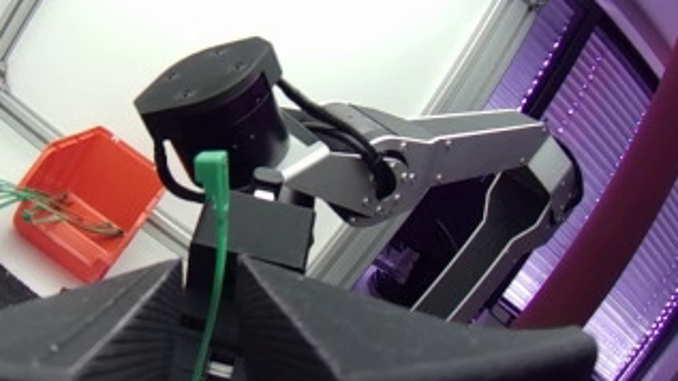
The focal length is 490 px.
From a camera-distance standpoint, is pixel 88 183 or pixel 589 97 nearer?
pixel 88 183

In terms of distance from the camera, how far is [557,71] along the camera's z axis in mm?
2558

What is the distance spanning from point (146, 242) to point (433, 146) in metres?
0.58

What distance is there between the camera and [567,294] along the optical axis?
215.0cm

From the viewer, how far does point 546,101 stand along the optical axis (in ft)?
8.44

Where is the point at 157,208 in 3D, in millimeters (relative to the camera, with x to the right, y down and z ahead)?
(-310, 35, 793)

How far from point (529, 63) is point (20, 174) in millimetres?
2733

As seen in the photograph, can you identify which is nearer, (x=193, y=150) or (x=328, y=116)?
(x=193, y=150)

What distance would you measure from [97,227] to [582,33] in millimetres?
2759

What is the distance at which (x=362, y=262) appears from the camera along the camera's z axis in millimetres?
834

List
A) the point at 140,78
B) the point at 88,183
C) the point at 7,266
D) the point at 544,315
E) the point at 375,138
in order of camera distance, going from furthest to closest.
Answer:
the point at 544,315 → the point at 140,78 → the point at 88,183 → the point at 7,266 → the point at 375,138

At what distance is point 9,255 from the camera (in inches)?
17.63

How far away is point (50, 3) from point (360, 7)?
0.56 metres

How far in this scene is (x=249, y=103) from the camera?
209mm

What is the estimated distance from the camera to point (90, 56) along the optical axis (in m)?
0.74

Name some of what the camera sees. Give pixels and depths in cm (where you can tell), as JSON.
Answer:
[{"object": "red box", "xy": [82, 187], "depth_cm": 66.3}, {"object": "tie", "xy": [219, 221]}]

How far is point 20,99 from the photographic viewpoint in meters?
0.74

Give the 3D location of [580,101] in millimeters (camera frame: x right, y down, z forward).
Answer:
(1492, -474, 2651)
